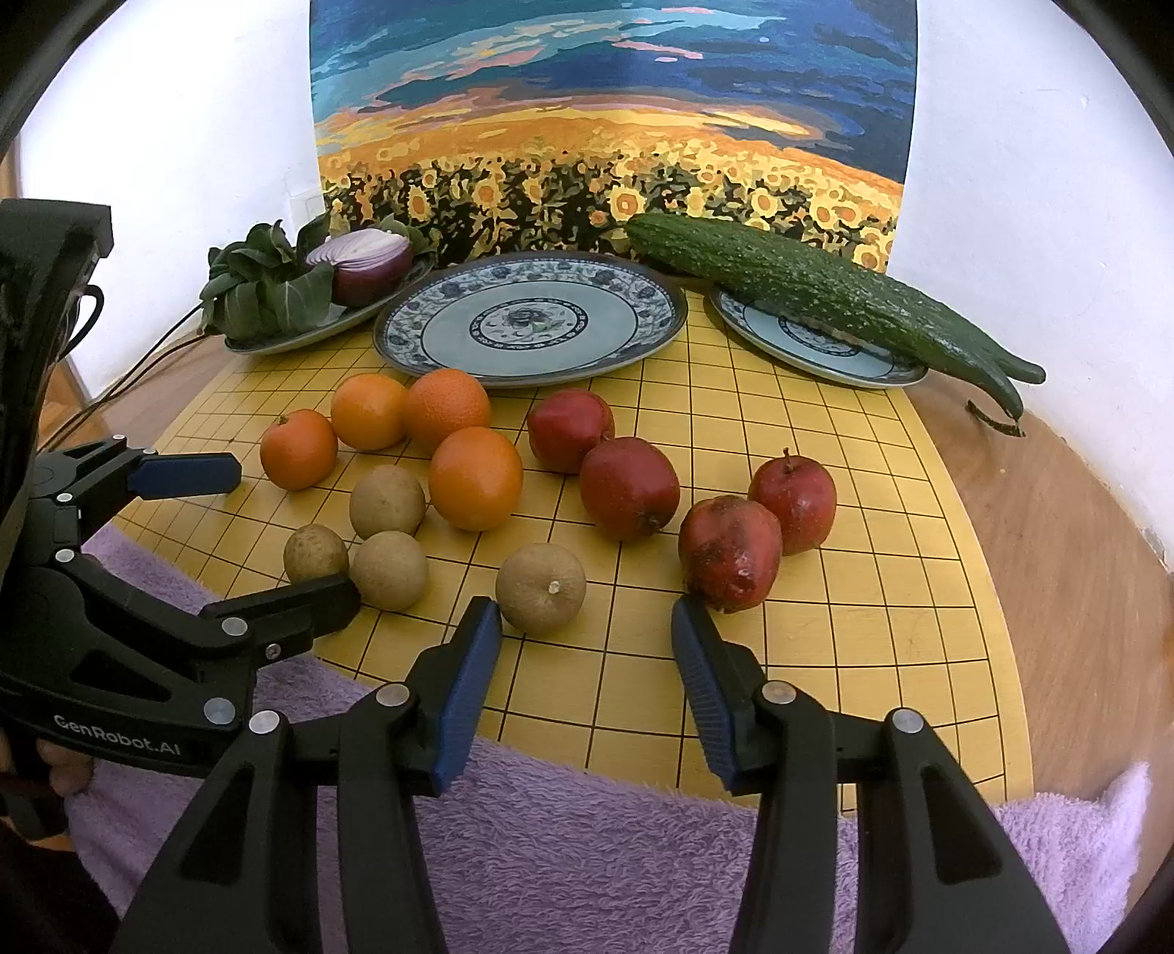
[request] If the picture were rotated 90 degrees to the right, would the dark red fruit at column 629, row 488 sit above or below the halved red onion? Answer in JSON.
[reply] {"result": "below"}
[request] To put the halved red onion on the opposite side of the dark red fruit at column 629, row 488 in the camera's view, should it be moved right or left? Answer in JSON.
[reply] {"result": "right"}
[request] Scanning the photo from top to bottom, which of the halved red onion or the dark red fruit at column 629, row 488 would you reach last? Answer in JSON.
[reply] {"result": "the dark red fruit"}
[request] To centre the yellow gridded board at column 878, row 621 in the frame, would a left or right pan of the camera help? Answer in JSON.
[reply] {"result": "right"}
